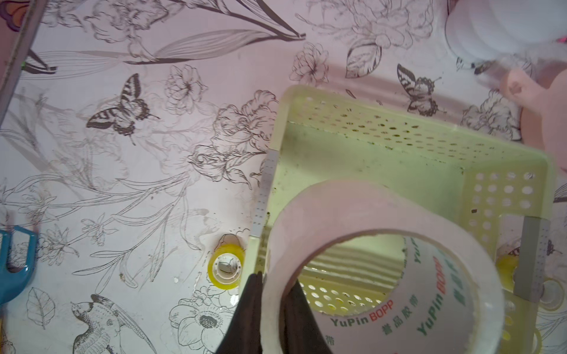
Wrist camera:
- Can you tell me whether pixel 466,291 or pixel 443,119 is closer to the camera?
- Between pixel 443,119 and pixel 466,291, the nearer to the camera turns out to be pixel 466,291.
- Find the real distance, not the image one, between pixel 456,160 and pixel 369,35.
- The segment joining pixel 456,160 and pixel 369,35 has a length of 204 millimeters.
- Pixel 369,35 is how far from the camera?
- By my estimate, pixel 369,35 is 289 millimeters from the camera.
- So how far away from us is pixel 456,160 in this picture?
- The distance between the lens and pixel 456,160 is 266 millimeters.
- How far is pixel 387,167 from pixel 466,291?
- Between pixel 387,167 and pixel 466,291, the distance is 217 millimeters.
